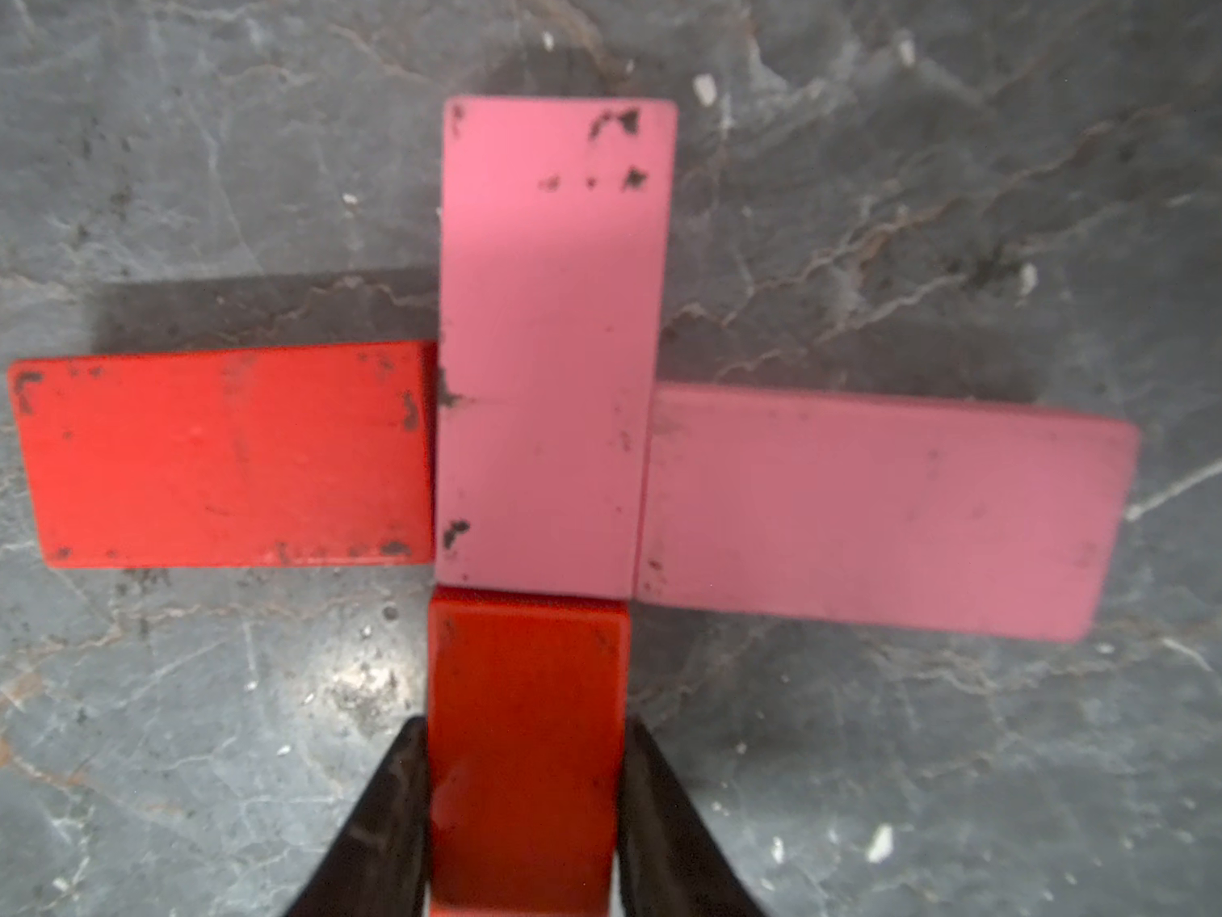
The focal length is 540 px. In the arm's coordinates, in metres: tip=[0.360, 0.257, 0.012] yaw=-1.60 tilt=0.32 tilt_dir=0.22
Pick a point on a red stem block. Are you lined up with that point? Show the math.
Red stem block: pixel (527, 704)
Going straight down, the gripper lands at: (533, 743)
Gap right in the image ≈ 0.001 m
Gap up in the image ≈ 0.017 m
Image right, in the arm's axes = (cos(yaw), sin(yaw)) = (cos(-1.60), sin(-1.60)) = (-0.029, -1.000)
Image up, in the arm's axes = (-sin(yaw), cos(yaw)) = (1.000, -0.029)
Move = gap right · image right + gap up · image up = 0.001 · (-0.029, -1.000) + 0.017 · (1.000, -0.029) = (0.017, -0.001) m
New position = tip + move = (0.360, 0.257) + (0.017, -0.001) = (0.377, 0.256) m
Distance to move = √(0.017² + (-0.001)²) = 0.017 m
Lined up (within 0.02 m)? 0.017 < 0.02, so yes
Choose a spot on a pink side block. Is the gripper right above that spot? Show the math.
Pink side block: pixel (875, 510)
Going straight down, the gripper lands at: (533, 743)
Gap right in the image ≈ 0.048 m
Gap up in the image ≈ 0.043 m
Image right, in the arm's axes = (cos(yaw), sin(yaw)) = (cos(-1.60), sin(-1.60)) = (-0.029, -1.000)
Image up, in the arm's axes = (-sin(yaw), cos(yaw)) = (1.000, -0.029)
Move = gap right · image right + gap up · image up = 0.048 · (-0.029, -1.000) + 0.043 · (1.000, -0.029) = (0.042, -0.049) m
New position = tip + move = (0.360, 0.257) + (0.042, -0.049) = (0.402, 0.208) m
Distance to move = √(0.042² + (-0.049)²) = 0.065 m
Lined up (within 0.02 m)? 0.065 ≥ 0.02, so no
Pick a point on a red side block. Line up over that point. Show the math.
Red side block: pixel (228, 455)
Going straight down, the gripper lands at: (533, 743)
Gap right in the image ≈ -0.043 m
Gap up in the image ≈ 0.049 m
Image right, in the arm's axes = (cos(yaw), sin(yaw)) = (cos(-1.60), sin(-1.60)) = (-0.029, -1.000)
Image up, in the arm's axes = (-sin(yaw), cos(yaw)) = (1.000, -0.029)
Move = gap right · image right + gap up · image up = -0.043 · (-0.029, -1.000) + 0.049 · (1.000, -0.029) = (0.050, 0.042) m
New position = tip + move = (0.360, 0.257) + (0.050, 0.042) = (0.410, 0.299) m
Distance to move = √(0.050² + 0.042²) = 0.065 m
Lined up to begin with (within 0.02 m)? 0.065 ≥ 0.02, so no
